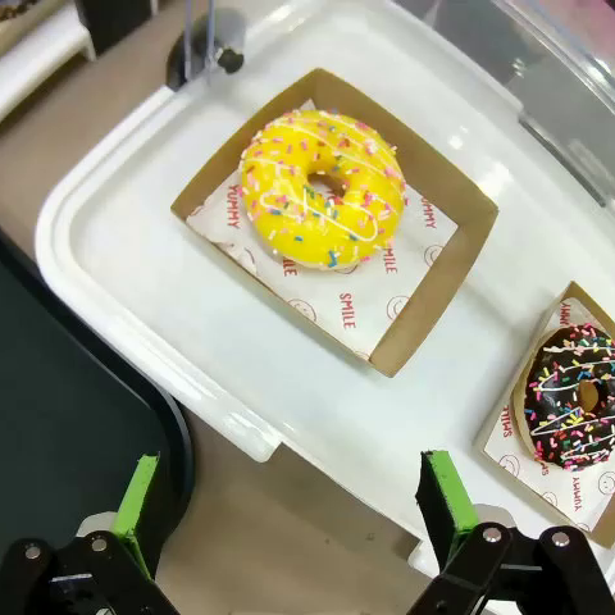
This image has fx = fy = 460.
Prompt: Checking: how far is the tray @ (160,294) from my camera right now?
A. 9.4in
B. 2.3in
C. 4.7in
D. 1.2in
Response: A.

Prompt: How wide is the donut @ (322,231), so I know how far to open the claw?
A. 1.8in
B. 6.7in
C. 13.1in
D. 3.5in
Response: D.

